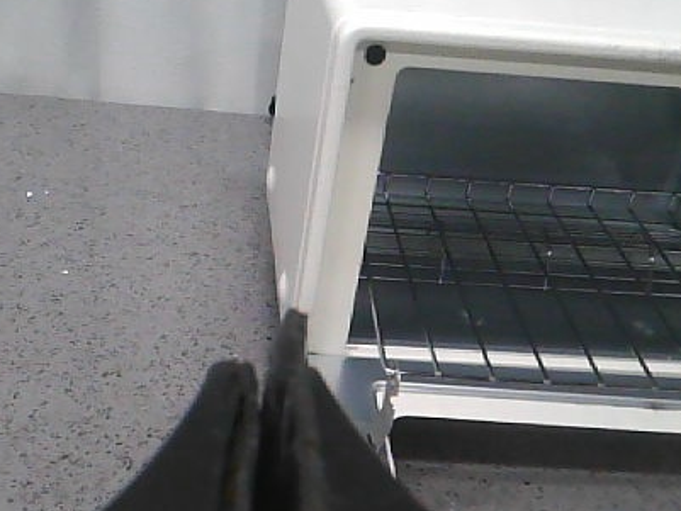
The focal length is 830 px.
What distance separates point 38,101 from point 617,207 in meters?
0.478

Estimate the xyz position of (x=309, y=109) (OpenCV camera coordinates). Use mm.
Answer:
(-13, -63, 360)

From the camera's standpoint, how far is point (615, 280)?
52.1cm

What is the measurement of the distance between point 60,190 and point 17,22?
7.63 inches

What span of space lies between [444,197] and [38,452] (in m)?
0.301

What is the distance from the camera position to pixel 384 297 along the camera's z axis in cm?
45.6

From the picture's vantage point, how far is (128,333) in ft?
1.491

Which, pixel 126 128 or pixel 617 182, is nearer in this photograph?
pixel 617 182

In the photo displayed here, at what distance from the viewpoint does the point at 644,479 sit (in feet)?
1.361

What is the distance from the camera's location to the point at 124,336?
1.481 ft

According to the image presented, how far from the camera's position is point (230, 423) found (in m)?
0.099

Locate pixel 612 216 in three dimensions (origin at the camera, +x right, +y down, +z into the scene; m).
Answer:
(0.178, -0.026, 0.566)

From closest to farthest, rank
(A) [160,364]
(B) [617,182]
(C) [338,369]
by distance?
(C) [338,369], (A) [160,364], (B) [617,182]

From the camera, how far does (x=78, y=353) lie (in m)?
0.433

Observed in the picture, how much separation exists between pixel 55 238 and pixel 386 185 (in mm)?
218

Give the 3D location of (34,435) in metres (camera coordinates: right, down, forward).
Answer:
(-0.142, 0.084, 0.380)

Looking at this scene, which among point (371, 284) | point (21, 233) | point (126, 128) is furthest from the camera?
point (126, 128)

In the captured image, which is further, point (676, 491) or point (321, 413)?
point (676, 491)

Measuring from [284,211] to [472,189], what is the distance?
0.158 metres

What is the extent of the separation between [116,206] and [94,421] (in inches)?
8.52

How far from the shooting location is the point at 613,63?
32.5cm

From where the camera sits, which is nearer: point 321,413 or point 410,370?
point 321,413

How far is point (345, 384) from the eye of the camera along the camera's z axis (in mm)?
379
